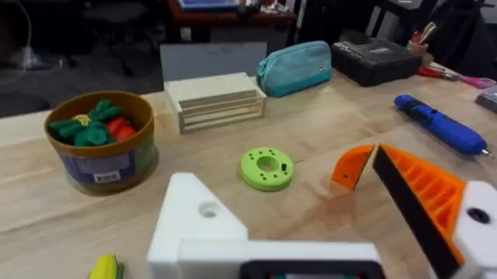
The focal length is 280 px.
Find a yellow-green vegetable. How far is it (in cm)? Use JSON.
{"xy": [105, 266], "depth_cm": 30.9}
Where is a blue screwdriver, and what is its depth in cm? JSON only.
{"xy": [439, 125], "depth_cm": 59.4}
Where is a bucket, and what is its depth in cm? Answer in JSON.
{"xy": [102, 139], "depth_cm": 37.2}
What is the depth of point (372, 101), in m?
0.71
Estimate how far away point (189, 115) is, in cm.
53.1
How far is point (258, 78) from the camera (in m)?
0.67
